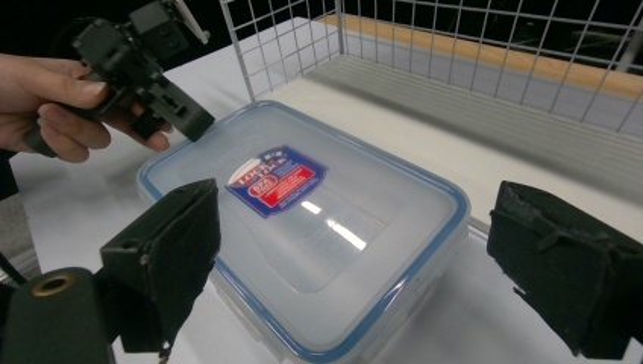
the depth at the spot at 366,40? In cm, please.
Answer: ~48.9 cm.
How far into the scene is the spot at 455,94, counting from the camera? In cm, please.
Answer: ~34.7 cm.
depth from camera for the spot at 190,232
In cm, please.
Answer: ~7.4 cm.
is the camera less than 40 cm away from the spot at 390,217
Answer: Yep.
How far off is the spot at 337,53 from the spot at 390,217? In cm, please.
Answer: ~36.3 cm.
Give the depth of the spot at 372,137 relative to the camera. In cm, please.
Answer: ~31.0 cm.
